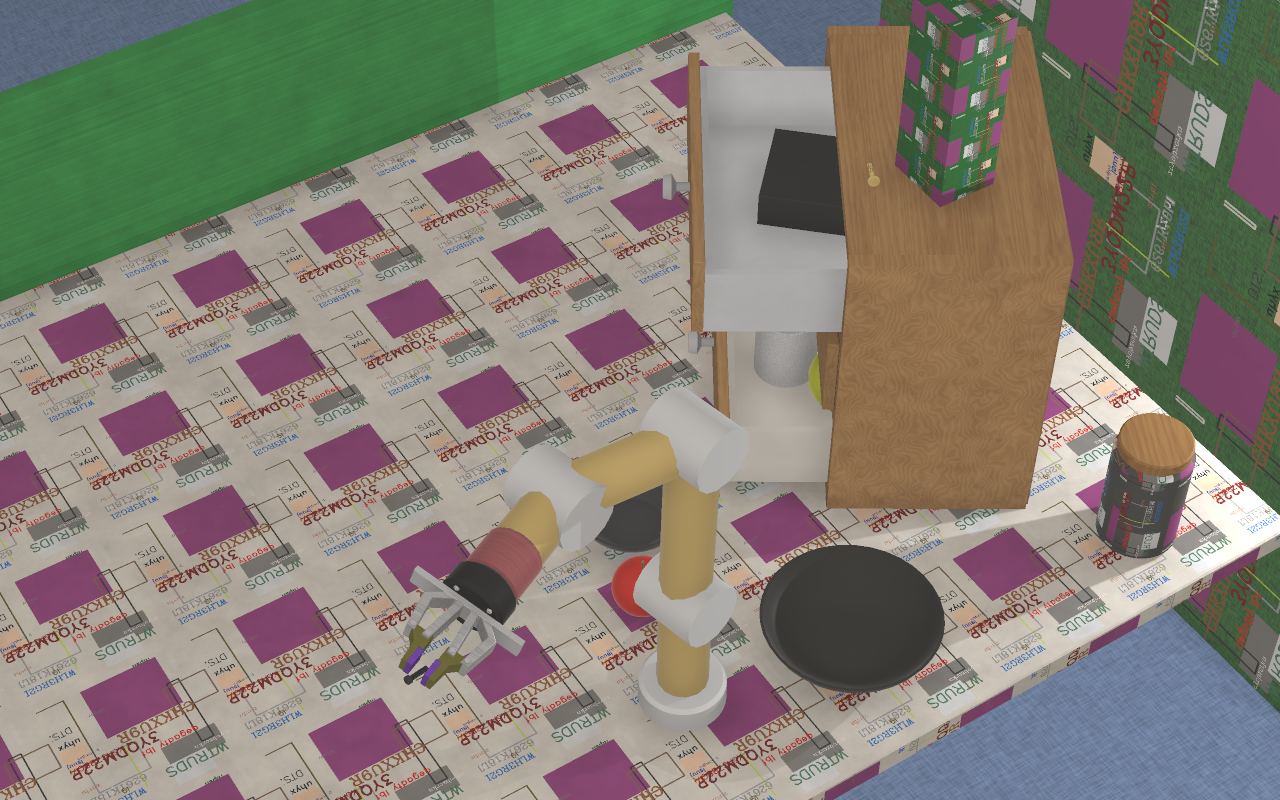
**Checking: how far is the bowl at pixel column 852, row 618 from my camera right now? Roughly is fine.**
8 ft

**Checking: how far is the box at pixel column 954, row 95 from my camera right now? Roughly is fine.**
7 ft

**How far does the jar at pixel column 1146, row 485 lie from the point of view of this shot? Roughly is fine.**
8 ft

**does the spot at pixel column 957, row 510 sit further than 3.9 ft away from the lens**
yes

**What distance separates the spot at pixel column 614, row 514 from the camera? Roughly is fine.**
8 ft

